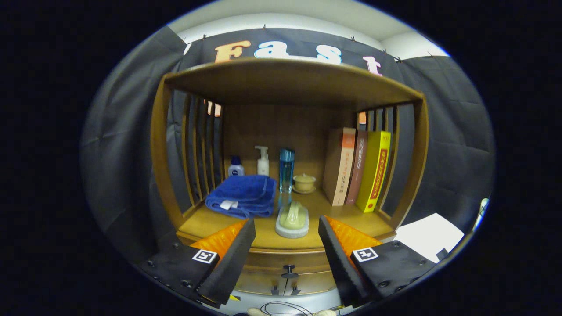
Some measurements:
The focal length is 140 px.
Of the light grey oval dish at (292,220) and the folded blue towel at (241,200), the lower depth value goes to the light grey oval dish.
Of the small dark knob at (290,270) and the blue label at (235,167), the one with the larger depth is the blue label.
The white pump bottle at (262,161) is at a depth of 530 mm.
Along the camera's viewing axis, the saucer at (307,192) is 521 mm out.
